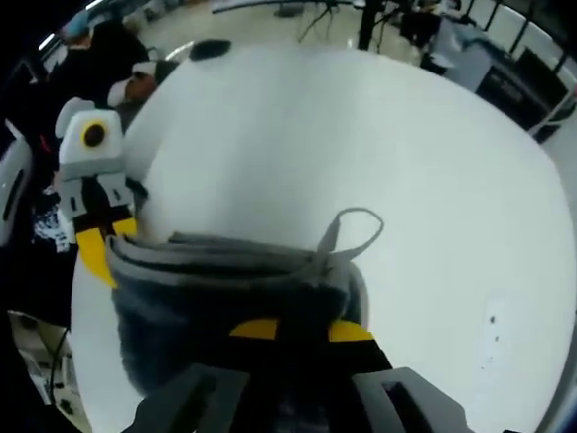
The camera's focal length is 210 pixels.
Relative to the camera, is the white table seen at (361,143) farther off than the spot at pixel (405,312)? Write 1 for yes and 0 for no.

1

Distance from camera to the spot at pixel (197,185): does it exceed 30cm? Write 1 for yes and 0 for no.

0

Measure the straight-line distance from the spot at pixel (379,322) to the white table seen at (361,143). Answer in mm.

Straight line: 195mm.

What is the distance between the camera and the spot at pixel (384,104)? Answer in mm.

Looks like 254mm.

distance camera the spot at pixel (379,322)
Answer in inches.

6.4in from the camera.

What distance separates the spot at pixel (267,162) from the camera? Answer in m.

Estimated at 0.223m.

